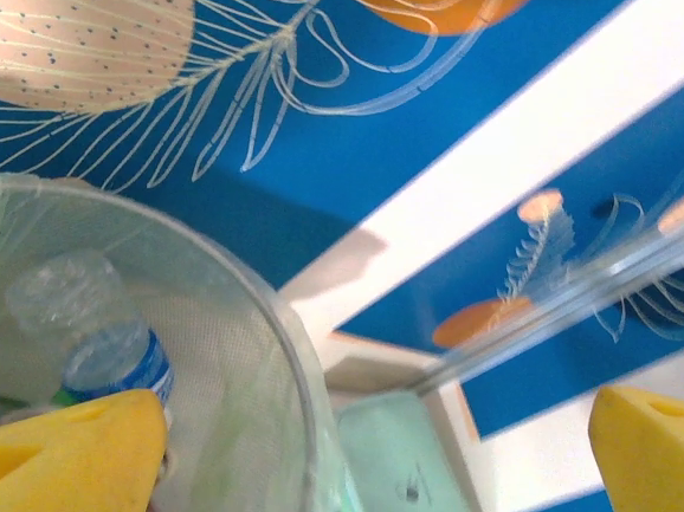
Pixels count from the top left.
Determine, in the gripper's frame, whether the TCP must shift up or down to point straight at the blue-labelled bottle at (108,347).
down
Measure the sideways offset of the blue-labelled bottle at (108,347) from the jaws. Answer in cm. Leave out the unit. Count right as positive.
-17
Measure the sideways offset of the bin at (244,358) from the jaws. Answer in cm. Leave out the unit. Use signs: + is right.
-9
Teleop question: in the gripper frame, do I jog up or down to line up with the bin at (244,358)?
down
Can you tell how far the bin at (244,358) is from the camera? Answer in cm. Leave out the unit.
34
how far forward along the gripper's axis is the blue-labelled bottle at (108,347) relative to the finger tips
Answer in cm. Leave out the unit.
17
